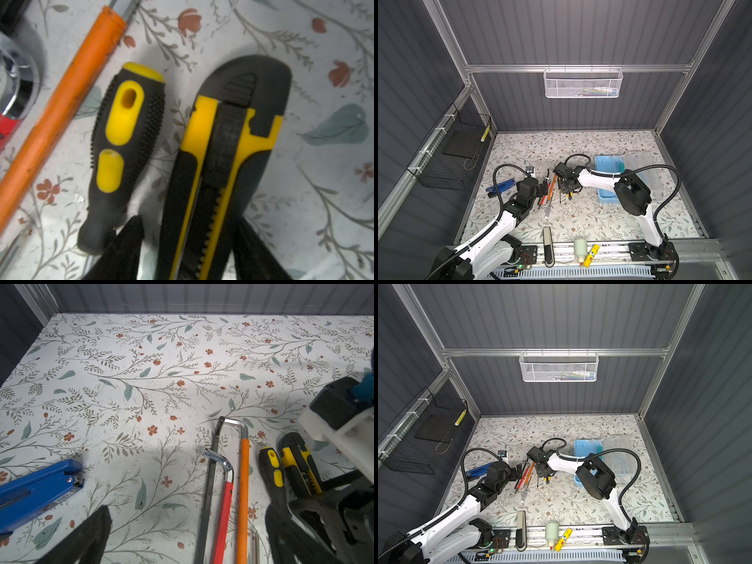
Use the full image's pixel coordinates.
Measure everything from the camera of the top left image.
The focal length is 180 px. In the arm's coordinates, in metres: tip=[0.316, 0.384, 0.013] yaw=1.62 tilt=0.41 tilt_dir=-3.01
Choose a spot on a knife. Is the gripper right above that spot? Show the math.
Knife: pixel (228, 140)
Where the gripper would land: (185, 226)
Offset right in the image ≈ 0.018 m
Offset up in the image ≈ 0.046 m
Image right, in the arm's axes = (cos(yaw), sin(yaw)) = (cos(1.62), sin(1.62)) = (-0.049, 0.999)
Image up, in the arm's axes = (-sin(yaw), cos(yaw)) = (-0.999, -0.049)
Move = offset right · image right + offset up · image up = 0.018 · (-0.049, 0.999) + 0.046 · (-0.999, -0.049) = (-0.047, 0.016) m
New position = tip + move = (0.316, 0.384) + (-0.047, 0.016) = (0.269, 0.400) m
Length of the move = √((-0.047)² + 0.016²) = 0.050 m
Lined up (within 0.02 m)? 0.050 ≥ 0.02, so no
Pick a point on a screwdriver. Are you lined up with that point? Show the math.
Screwdriver: pixel (124, 140)
Where the gripper would land: (185, 226)
Offset right in the image ≈ -0.023 m
Offset up in the image ≈ 0.047 m
Image right, in the arm's axes = (cos(yaw), sin(yaw)) = (cos(1.62), sin(1.62)) = (-0.049, 0.999)
Image up, in the arm's axes = (-sin(yaw), cos(yaw)) = (-0.999, -0.049)
Move = offset right · image right + offset up · image up = -0.023 · (-0.049, 0.999) + 0.047 · (-0.999, -0.049) = (-0.046, -0.025) m
New position = tip + move = (0.316, 0.384) + (-0.046, -0.025) = (0.270, 0.359) m
Length of the move = √((-0.046)² + (-0.025)²) = 0.052 m
Lined up (within 0.02 m)? 0.052 ≥ 0.02, so no
